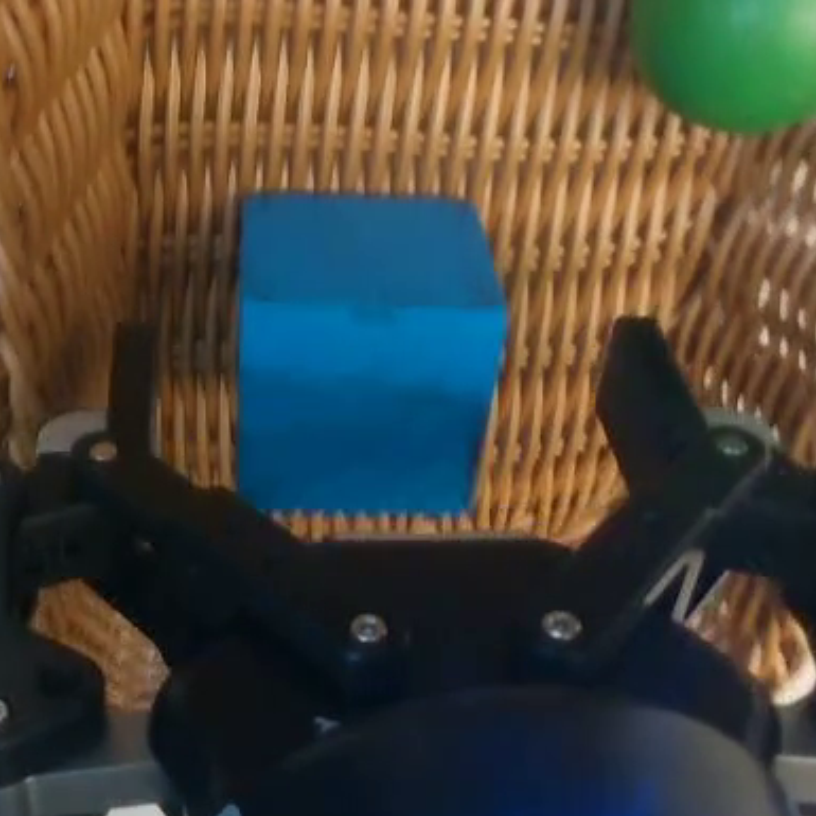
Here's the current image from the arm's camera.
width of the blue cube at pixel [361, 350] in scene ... 1.9 inches
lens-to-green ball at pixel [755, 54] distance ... 8.6 inches
